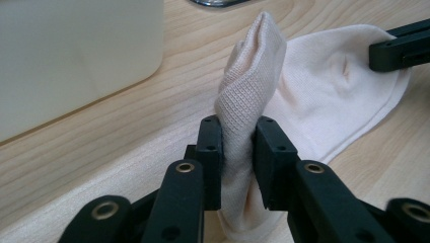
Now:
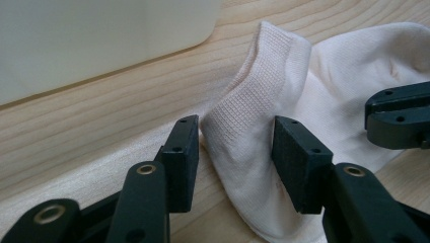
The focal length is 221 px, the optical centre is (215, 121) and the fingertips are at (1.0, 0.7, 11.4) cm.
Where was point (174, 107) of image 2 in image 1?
[127, 140]
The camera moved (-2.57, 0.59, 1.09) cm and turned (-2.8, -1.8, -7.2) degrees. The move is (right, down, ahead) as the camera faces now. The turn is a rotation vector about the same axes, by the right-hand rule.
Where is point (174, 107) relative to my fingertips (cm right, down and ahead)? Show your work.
Match in image 1: (127, 140)
Lens distortion: small
With the camera's turn undone = (127, 140) rotated by (2.8, 1.8, 7.2) degrees = (134, 118)
Shift in x = 134 - 174 = -40 px
Pixels from centre = 134 - 215 = -81 px
Depth = (focal length * move right - pixels from centre * move ahead) / shift = (221 * (-2.57) - (-81) * 1.09) / (-40) = (-567.97 - (-88.29)) / (-40) = -479.68 / (-40) = 12.0 cm
Right of the camera = (x - centre x) * depth / focal length = (174 - 215) * 12.0 / 221 = -2.2 cm
Down from the camera = (y - centre y) * depth / focal length = (107 - 121) * 12.0 / 221 = -0.8 cm
Offset = (right, down, depth) - fingertips = (-2.2, -0.8, 12.0) - (1.0, 0.7, 11.4) = (-3.2, -1.5, 0.6) cm
If I closed now, would that point be between the fingertips? maybe
